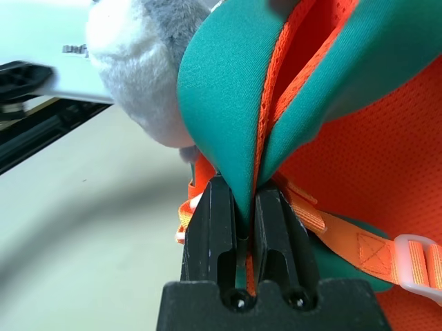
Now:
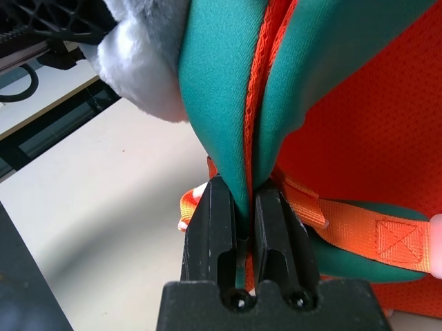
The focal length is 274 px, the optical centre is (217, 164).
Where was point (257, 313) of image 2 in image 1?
on the gripper
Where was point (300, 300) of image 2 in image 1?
on the gripper
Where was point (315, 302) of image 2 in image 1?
on the gripper
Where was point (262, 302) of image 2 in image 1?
on the gripper
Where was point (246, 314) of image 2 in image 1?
on the gripper
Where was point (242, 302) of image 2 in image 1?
on the gripper
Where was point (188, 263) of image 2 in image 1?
on the gripper
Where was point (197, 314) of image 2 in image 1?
on the gripper
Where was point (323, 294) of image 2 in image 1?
on the gripper
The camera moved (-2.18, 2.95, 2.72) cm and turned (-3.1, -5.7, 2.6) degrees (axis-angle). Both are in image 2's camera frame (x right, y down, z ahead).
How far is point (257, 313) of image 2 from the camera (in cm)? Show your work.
Match in image 1: it moves with the camera, so can't triangulate
Depth ≈ 5.9 cm
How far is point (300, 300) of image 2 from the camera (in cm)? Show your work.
Match in image 1: it moves with the camera, so can't triangulate
Depth ≈ 6.7 cm
